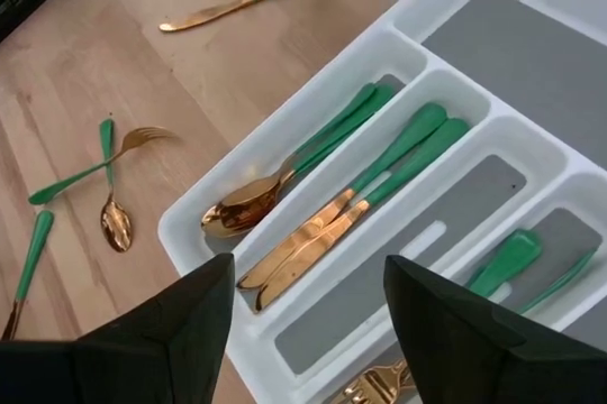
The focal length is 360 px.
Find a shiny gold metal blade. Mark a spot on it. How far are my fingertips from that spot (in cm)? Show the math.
Where the fingertips would meet: at (312, 265), depth ~ 10.9 cm
Shiny gold metal blade: at (306, 231), depth ~ 30.6 cm
Forward = object depth - fingertip depth = 30.6 - 10.9 = 19.7 cm
Right of the fingertips ~ 1.4 cm
Down from the fingertips ~ 0.5 cm
Straight-line distance = sqrt(forward**2 + right**2 + down**2) = sqrt(19.7**2 + 1.4**2 + 0.5**2) = 19.8 cm
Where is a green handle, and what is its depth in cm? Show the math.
Position in the image: (44, 220)
Edges: (15, 300), (48, 211)
Size in the image = sqrt((48 - 15)**2 + (300 - 211)**2) = 95 px
True size ~ 10.3 cm
Distance = focal length * true size / size in the image = 360 * 10.3 / 95 = 39.0 cm
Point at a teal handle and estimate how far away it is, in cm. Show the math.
Position in the image: (428, 118)
Edges: (355, 192), (440, 107)
Size in the image = sqrt((440 - 355)**2 + (192 - 107)**2) = 120 px
True size ~ 9.8 cm
Distance = focal length * true size / size in the image = 360 * 9.8 / 120 = 29.4 cm
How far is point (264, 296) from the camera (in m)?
0.306
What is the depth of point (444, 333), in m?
0.076
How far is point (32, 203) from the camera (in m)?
0.422
